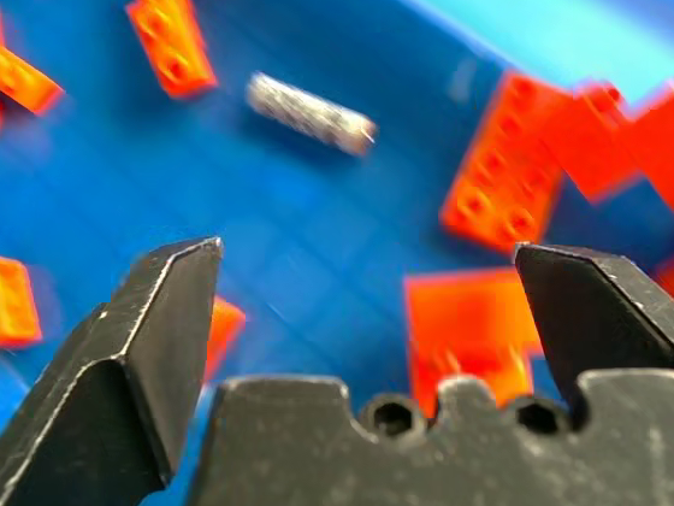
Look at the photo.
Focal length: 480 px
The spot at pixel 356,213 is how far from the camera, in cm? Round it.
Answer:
roughly 17 centimeters
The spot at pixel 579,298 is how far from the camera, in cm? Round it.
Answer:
roughly 8 centimeters
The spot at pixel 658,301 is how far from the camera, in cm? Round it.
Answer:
roughly 7 centimeters
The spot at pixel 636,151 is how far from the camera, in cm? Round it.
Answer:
roughly 14 centimeters
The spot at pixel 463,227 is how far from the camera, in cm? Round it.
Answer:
roughly 16 centimeters
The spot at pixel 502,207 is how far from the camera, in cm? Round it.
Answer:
roughly 15 centimeters
